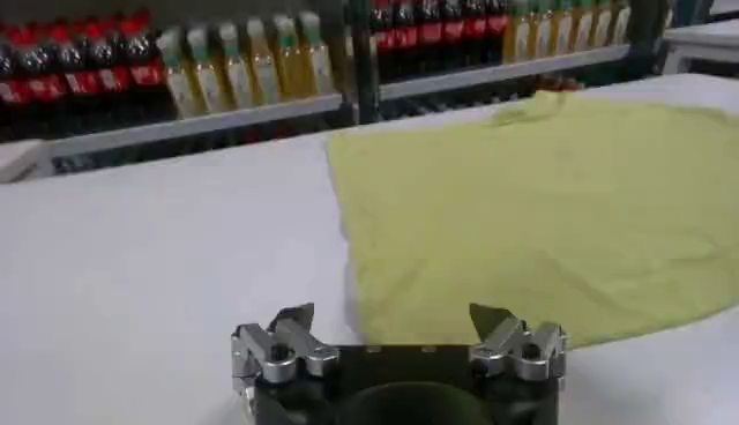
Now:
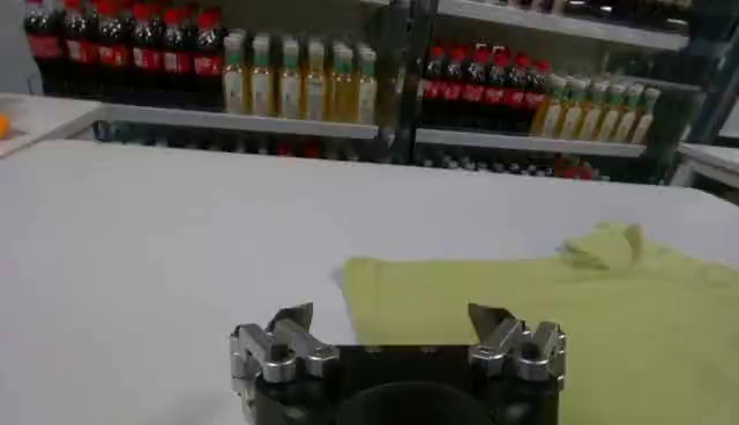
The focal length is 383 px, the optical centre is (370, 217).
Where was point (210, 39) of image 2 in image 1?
[143, 46]
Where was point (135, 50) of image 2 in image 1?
[68, 76]
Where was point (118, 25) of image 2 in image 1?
[43, 55]
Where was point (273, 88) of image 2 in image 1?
[221, 81]
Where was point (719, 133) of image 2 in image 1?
[710, 10]
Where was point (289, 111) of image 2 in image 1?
[244, 100]
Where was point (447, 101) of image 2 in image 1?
[406, 48]
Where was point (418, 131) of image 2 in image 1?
[381, 88]
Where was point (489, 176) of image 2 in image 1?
[454, 115]
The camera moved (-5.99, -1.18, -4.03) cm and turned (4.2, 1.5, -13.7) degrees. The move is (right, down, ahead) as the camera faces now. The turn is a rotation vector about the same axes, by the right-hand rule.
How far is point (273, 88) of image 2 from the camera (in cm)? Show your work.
Same point in image 1: (221, 81)
Lens distortion: small
Without the rotation = (221, 81) rotated by (-4.2, -1.5, 13.7) degrees = (246, 79)
Disparity in x = 246 − 273 = -27 px
Pixels from centre = 246 − 370 = -124 px
Depth = (focal length × move right − pixels from centre × move ahead) / disparity = (383 × (-5.99) − (-124) × (-4.03)) / (-27) = (-2294.17 − 499.72) / (-27) = -2793.89 / (-27) = 103.5 cm
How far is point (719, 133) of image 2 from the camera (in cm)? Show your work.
Same point in image 1: (710, 10)
Lens distortion: small
Without the rotation = (710, 10) rotated by (-4.2, -1.5, 13.7) degrees = (717, 128)
Disparity in y = 128 − 133 = -5 px, too small to triangulate
Estimated depth ≈ 213.3 cm
